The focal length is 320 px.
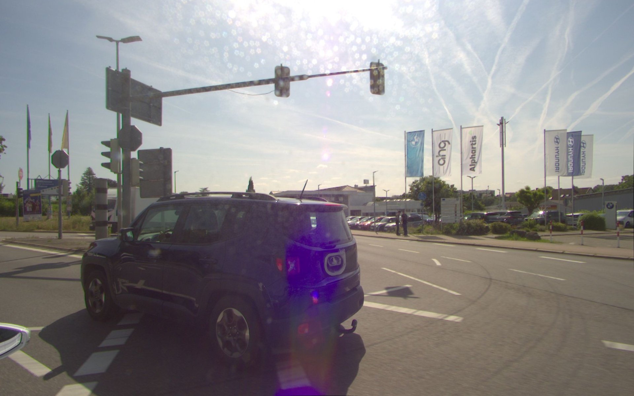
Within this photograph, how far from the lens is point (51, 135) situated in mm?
36235

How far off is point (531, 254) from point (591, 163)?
2117 cm

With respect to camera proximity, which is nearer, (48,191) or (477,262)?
(477,262)

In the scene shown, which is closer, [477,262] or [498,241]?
[477,262]

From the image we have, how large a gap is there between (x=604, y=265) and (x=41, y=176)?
151 ft

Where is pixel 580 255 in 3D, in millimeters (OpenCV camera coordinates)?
(10240, 1939, 12629)

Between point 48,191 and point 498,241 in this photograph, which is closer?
point 498,241

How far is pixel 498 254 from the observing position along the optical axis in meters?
13.1

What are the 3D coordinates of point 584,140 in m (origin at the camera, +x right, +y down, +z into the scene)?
(22.85, -5.27, 27.77)

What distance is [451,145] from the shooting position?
24998 millimetres

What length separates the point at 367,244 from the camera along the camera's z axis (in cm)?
311

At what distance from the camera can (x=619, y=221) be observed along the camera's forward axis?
35.6 m

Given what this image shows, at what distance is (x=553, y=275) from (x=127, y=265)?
31.1 feet

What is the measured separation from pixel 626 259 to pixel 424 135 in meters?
16.1

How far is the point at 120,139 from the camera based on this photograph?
11.7 metres

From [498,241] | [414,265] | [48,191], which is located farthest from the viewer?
[48,191]

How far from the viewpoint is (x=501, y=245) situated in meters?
16.4

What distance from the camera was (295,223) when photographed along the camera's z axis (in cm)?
291

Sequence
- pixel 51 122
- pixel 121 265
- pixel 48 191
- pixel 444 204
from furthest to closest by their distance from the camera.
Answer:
pixel 51 122 → pixel 48 191 → pixel 444 204 → pixel 121 265

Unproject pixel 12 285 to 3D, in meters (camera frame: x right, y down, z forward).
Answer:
(-6.05, 1.57, 6.44)

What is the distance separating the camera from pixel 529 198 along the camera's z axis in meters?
32.5

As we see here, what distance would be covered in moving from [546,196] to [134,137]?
29.5 metres

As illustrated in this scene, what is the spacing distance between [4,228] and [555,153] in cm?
4366
